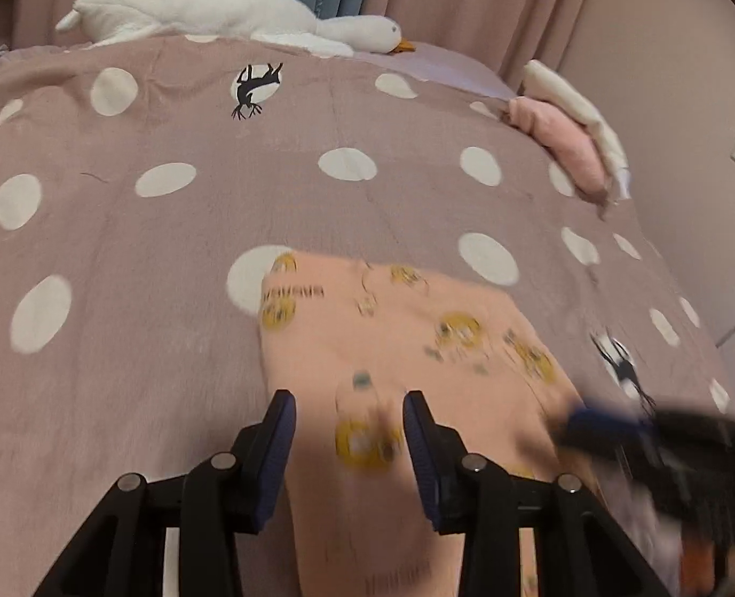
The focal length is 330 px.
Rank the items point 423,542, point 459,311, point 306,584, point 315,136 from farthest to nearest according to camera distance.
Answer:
1. point 315,136
2. point 459,311
3. point 423,542
4. point 306,584

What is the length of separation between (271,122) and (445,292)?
295 millimetres

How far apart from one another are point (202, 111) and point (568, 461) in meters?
0.49

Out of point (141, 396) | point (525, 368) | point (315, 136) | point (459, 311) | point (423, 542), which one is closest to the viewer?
point (423, 542)

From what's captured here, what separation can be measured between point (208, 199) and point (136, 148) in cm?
14.7

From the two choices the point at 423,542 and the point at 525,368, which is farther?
the point at 525,368

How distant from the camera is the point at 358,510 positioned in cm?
11.8

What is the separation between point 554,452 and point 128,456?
234mm

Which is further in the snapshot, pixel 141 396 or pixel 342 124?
pixel 342 124

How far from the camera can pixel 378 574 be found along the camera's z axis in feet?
0.34

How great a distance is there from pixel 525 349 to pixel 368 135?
1.027 feet

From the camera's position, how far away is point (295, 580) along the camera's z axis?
0.11m

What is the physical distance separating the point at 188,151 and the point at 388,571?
403 millimetres

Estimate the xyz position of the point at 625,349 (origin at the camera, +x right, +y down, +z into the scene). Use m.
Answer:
(0.279, 0.050, 0.269)

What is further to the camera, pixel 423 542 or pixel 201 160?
pixel 201 160

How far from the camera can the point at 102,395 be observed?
0.14 meters

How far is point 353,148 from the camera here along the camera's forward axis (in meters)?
0.37

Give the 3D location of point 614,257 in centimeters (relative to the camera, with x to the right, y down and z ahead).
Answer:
(37.9, -6.8, 39.5)

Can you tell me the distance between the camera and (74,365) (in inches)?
5.57

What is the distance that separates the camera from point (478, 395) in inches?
6.73

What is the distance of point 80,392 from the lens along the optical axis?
133 millimetres

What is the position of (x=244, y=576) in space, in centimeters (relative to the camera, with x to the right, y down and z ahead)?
(-5.5, 12.6, 10.1)

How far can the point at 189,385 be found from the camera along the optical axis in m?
0.16
